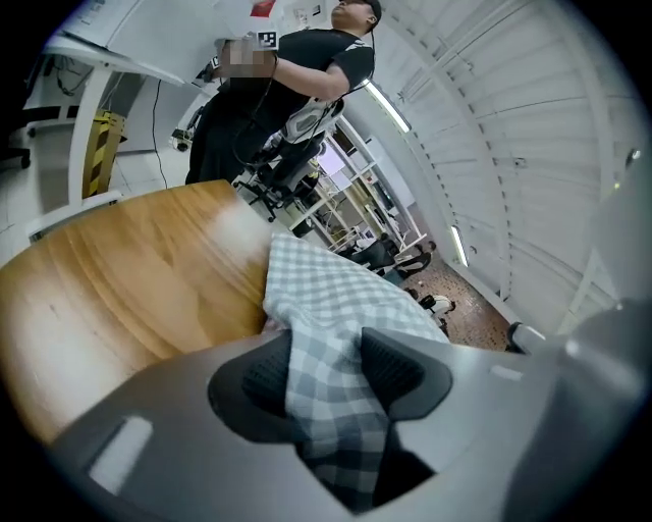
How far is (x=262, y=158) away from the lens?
151.6cm

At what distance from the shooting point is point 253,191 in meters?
1.706

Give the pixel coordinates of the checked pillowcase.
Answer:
(326, 297)

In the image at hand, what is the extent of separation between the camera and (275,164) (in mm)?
1511
